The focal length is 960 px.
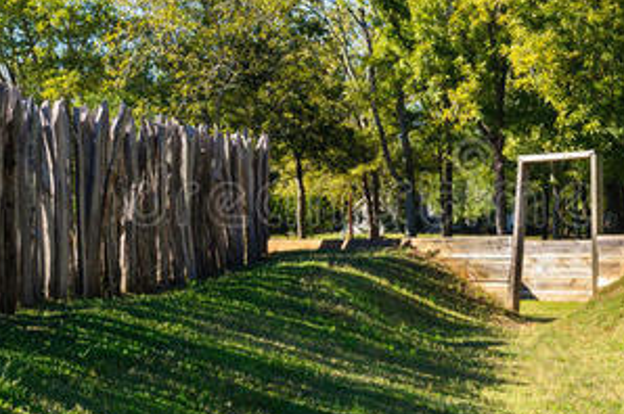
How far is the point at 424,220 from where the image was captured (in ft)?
165

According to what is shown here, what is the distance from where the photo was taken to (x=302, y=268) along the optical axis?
16.2 metres

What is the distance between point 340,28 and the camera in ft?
114

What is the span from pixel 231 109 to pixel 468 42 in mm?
7435

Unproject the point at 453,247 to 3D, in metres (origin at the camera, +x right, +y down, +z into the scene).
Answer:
(3.07, 0.89, 20.76)

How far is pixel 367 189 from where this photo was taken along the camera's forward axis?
1589 inches

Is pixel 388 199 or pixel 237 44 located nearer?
pixel 237 44

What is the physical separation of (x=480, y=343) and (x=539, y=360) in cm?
158

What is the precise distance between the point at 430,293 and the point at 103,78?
16.8m

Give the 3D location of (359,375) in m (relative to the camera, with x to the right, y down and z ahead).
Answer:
(0.50, 1.76, 10.07)

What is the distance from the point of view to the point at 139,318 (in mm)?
9688

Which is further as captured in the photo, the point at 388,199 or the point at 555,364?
the point at 388,199

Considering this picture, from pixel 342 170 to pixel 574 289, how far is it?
1289 centimetres

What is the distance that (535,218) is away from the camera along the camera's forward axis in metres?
43.9

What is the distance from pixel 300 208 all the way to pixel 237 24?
11.4 metres

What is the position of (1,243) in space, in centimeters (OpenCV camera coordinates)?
(-298, 35, 945)

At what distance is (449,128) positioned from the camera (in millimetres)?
32278

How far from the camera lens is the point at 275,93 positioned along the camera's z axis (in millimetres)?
26269

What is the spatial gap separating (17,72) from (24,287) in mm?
28877

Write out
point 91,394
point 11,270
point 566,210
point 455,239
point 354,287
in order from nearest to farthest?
point 91,394 → point 11,270 → point 354,287 → point 455,239 → point 566,210

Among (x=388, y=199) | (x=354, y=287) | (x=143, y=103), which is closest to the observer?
(x=354, y=287)

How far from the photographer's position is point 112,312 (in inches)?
384

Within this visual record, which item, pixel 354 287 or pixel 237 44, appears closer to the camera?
pixel 354 287
